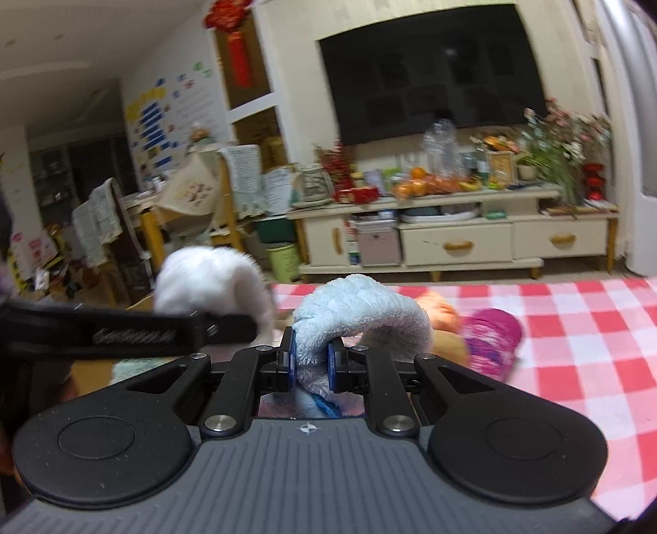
Looking at this photo, what's the depth of the spot at (421, 121)?
4.4 feet

Is the spot at (110, 282) farther from the camera than the spot at (152, 156), or is it the other way around?
the spot at (152, 156)

Depth reading at the spot at (325, 177)?
5.3 feet

I'm trying to figure out if the spot at (327, 306) or the spot at (568, 200) is closer to the camera. Which?
the spot at (327, 306)

So how far away from us is the spot at (122, 177) in this picture?
10.5 feet

The spot at (568, 200) is how far from the spot at (152, 156)?
10.4 feet

